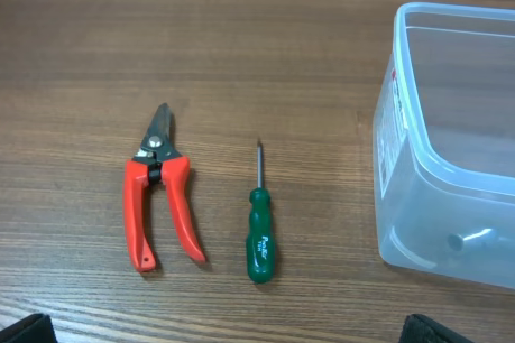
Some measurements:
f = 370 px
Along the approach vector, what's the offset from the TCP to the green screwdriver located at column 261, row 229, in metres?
0.137 metres
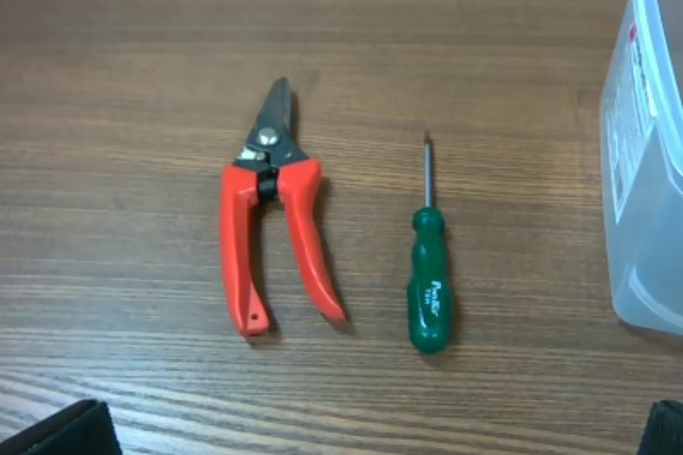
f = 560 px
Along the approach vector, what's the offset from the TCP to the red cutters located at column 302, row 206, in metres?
0.172 metres
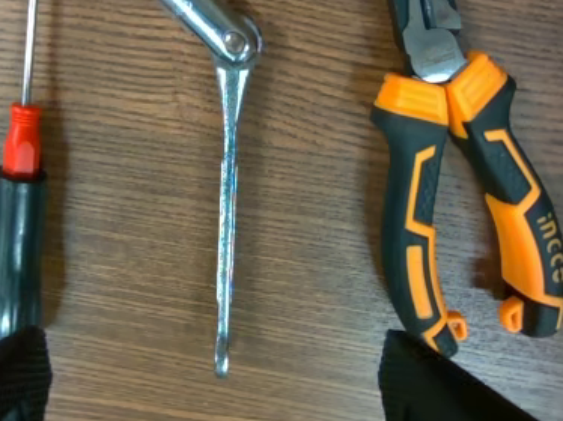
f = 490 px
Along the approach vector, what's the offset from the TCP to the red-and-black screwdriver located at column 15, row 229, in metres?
0.070 metres
